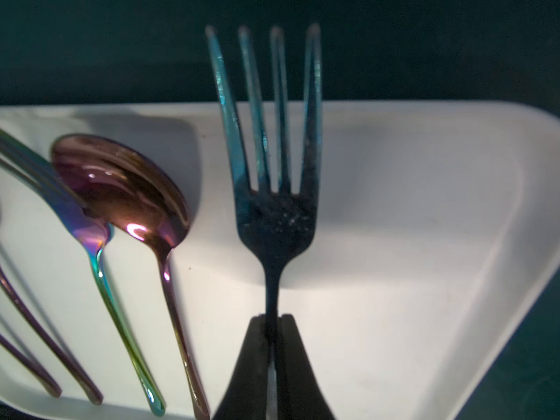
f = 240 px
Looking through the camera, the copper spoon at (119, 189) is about three inches away.
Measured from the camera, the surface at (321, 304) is four inches away.
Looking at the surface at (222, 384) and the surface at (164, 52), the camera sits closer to the surface at (164, 52).
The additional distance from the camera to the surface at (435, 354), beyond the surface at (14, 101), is two inches.
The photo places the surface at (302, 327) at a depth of five inches.
